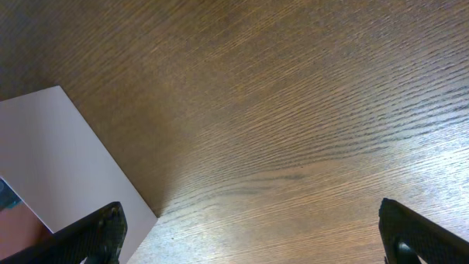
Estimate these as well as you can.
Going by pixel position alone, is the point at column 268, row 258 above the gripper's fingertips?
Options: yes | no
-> no
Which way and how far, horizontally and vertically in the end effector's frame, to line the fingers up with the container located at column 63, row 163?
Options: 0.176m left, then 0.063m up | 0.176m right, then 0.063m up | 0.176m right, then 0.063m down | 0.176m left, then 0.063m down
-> 0.176m left, then 0.063m down
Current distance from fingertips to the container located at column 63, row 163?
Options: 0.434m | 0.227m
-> 0.227m
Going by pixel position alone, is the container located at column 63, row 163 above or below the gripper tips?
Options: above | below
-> above
